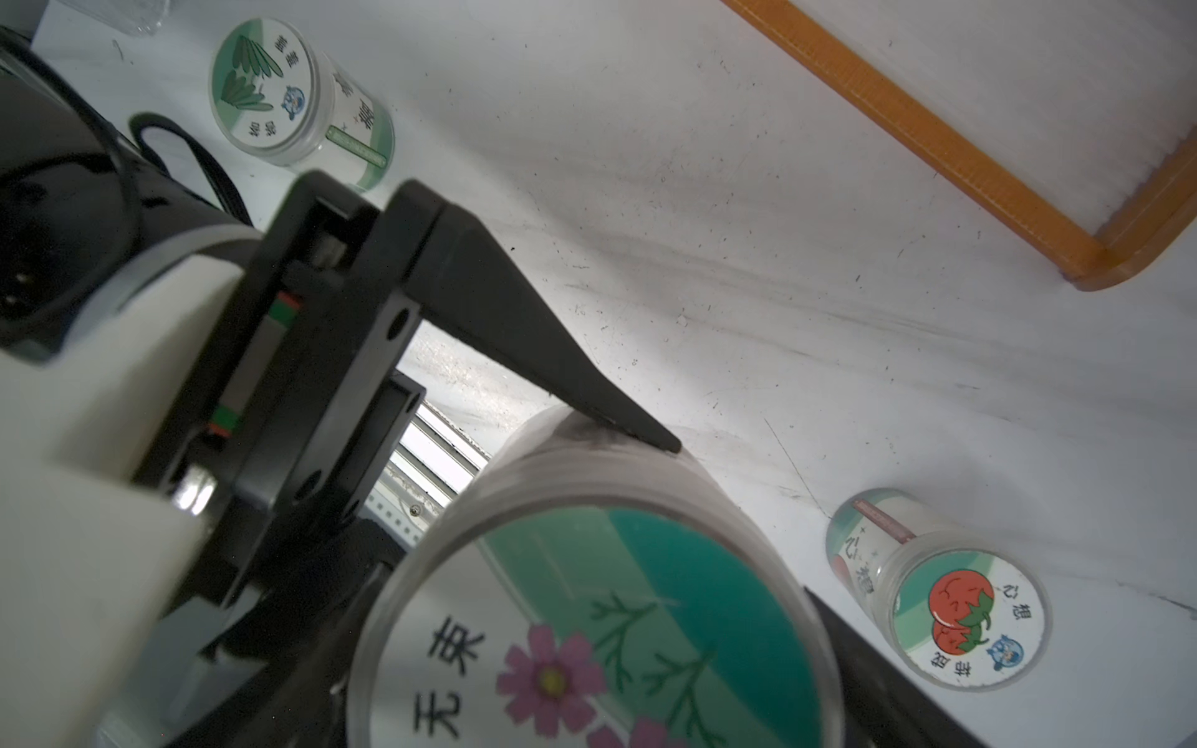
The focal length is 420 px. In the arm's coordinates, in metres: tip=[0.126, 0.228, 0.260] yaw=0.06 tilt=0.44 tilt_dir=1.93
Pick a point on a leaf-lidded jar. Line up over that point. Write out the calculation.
Leaf-lidded jar: at (302, 98)
Where the gripper would land: (584, 613)
Error right in the image ≈ -0.208 m
Error up in the image ≈ 0.207 m
Image right, in the arm's axes = (cos(yaw), sin(yaw)) = (cos(0.06), sin(0.06)) = (0.998, 0.060)
Image up, in the arm's axes = (-sin(yaw), cos(yaw)) = (-0.060, 0.998)
Move = error right * image right + error up * image up = -0.208 * (0.998, 0.060) + 0.207 * (-0.060, 0.998) = (-0.220, 0.194) m
Target = tip + move = (0.126, 0.228) + (-0.220, 0.194) = (-0.094, 0.422) m
Distance to move = sqrt((-0.220)^2 + 0.194^2) = 0.293 m
Already lined up (within 0.02 m)? 0.293 >= 0.02, so no
